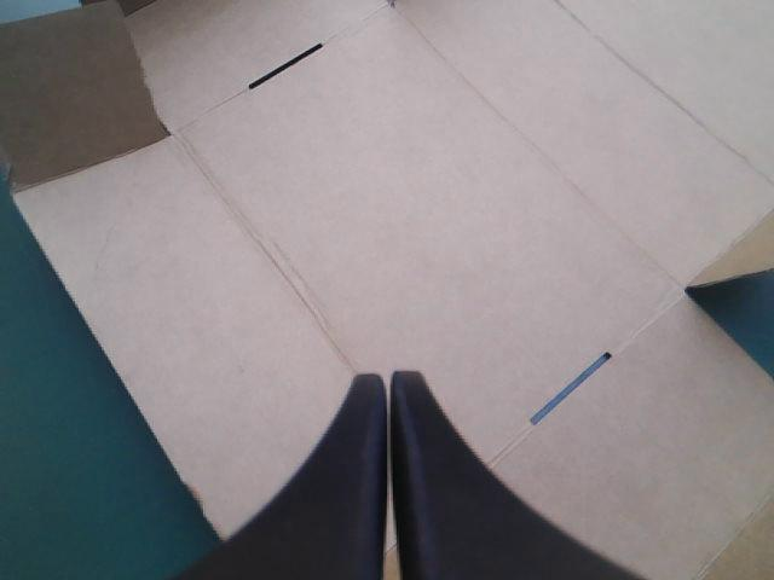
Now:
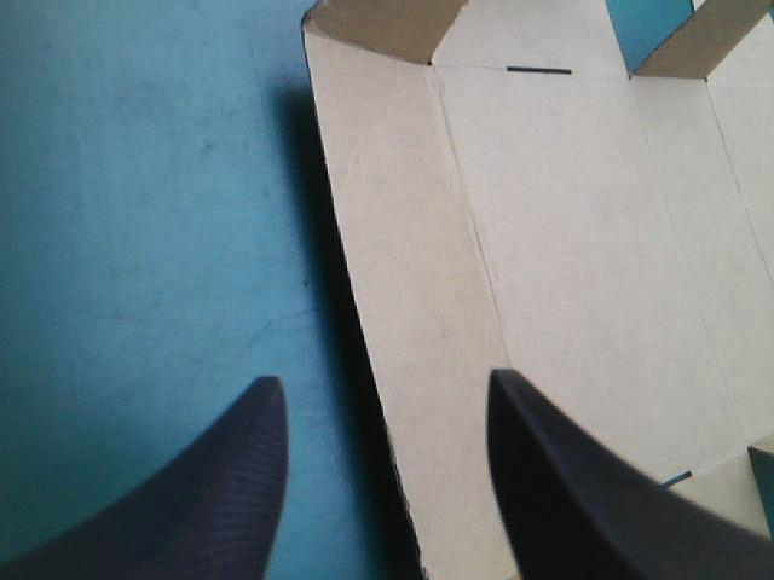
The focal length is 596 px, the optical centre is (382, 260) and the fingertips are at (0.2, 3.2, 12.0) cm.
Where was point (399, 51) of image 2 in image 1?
[124, 146]
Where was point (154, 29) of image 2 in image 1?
out of view
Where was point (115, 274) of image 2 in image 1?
out of view
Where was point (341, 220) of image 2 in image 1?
[97, 329]
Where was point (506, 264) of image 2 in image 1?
[308, 262]
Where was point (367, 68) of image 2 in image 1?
[93, 182]
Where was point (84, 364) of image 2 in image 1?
out of view
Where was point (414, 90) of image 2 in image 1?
[156, 167]
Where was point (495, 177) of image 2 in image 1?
[270, 190]
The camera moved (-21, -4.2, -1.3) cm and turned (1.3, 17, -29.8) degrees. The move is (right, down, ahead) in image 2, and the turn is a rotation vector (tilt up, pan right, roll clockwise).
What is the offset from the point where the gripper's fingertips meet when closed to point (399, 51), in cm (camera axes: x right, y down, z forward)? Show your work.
Match in image 1: (124, 146)
Lens distortion: small
With the camera's turn undone = (124, 146) rotated by (-1.3, -17, 29.8) degrees = (0, -41)
Disparity in x = 0 − 399 = -399 px
Pixels from centre = 0 − 382 = -382 px
Depth = (focal length × move right − pixels from centre × move ahead) / disparity = (596 × (-21) − (-382) × (-1.3)) / (-399) = (-12516 − 496.6) / (-399) = -13012.6 / (-399) = 32.6 cm
Right of the camera = (x − centre x) × depth / focal length = (399 − 382) × 32.6 / 596 = 0.9 cm
Down from the camera = (y − centre y) × depth / focal length = (51 − 260) × 32.6 / 596 = -11.4 cm
From the fingertips = (right, down, depth) − fingertips = (0.9, -11.4, 32.6) − (0.2, 3.2, 12.0) = (0.7, -14.6, 20.6) cm
Between the fingers? no
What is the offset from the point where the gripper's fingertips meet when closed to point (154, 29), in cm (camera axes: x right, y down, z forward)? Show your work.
Match in image 1: out of view, so can't triangulate
Estimated depth ≈ 26.9 cm
Right of the camera ≈ -10.1 cm
Down from the camera ≈ -10.3 cm
From the fingertips = (right, down, depth) − fingertips = (-10.1, -10.3, 26.9) − (0.2, 3.2, 12.0) = (-10.3, -13.5, 14.9) cm
Between the fingers? no
